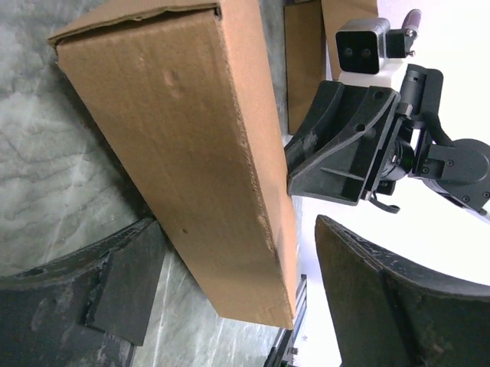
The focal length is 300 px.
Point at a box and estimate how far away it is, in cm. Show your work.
Pixel: (303, 21)
Edge pixels: (286, 67), (326, 66)
Size in pixels = √((326 - 286)² + (67 - 66)²) = 40 px
True size ≈ 5.5 cm
Distance from the camera = focal length · true size / size in pixels = 300 · 5.5 / 40 = 41.2 cm
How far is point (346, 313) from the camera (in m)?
0.107
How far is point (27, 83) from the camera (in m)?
0.093
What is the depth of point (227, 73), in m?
0.081
